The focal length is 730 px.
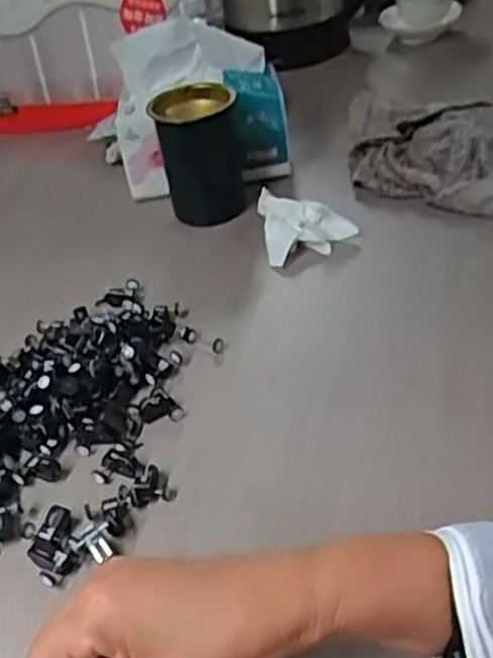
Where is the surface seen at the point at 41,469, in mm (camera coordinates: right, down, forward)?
(-135, 94, 477)

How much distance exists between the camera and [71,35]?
2.980 ft

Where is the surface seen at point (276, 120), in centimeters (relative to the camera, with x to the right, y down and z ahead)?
(2.9, -18.9, 74.9)

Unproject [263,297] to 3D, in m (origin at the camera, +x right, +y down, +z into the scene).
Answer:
(0.014, -0.022, 0.625)

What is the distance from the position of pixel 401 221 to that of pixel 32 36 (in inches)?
19.53

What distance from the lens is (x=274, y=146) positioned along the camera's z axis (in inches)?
29.56

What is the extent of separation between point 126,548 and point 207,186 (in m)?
0.407

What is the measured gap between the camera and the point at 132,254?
77.7 centimetres

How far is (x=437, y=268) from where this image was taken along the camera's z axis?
641 millimetres

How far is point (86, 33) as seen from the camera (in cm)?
90.5

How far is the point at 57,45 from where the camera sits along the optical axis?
3.012ft

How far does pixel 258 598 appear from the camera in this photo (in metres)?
0.284

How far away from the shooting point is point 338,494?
2.228 feet

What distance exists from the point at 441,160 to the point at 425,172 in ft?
0.057

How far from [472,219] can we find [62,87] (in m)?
0.544

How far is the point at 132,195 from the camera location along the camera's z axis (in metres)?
0.786
